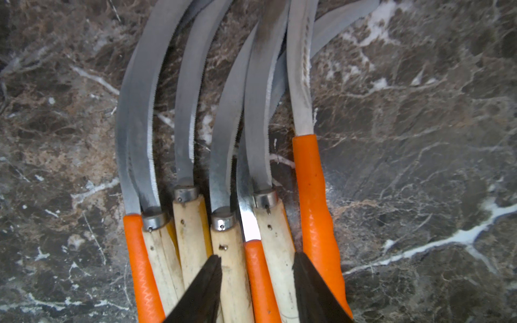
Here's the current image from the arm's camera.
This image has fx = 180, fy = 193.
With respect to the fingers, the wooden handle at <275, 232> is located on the right.
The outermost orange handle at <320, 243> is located 51 mm from the end effector's fingertips.
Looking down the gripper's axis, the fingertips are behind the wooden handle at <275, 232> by 23 mm.
